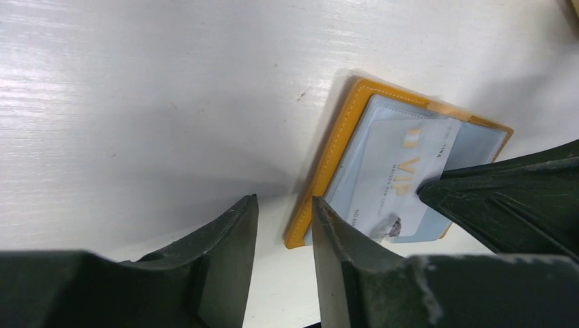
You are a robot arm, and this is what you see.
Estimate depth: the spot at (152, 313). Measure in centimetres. About 5.1 centimetres.
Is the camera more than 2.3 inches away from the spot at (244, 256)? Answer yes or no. Yes.
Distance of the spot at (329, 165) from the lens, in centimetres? Around 15.4 centimetres.
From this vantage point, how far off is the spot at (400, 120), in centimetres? 15.6 centimetres, roughly.
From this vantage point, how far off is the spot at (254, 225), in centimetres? Approximately 14.5 centimetres.
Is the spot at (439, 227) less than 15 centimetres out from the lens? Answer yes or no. No.
